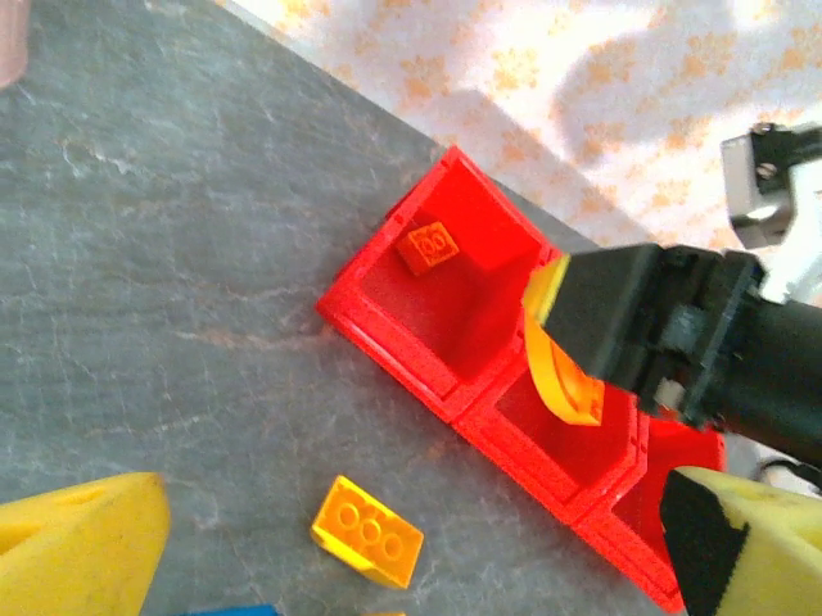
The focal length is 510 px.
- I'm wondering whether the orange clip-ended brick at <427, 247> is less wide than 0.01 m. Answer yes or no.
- No.
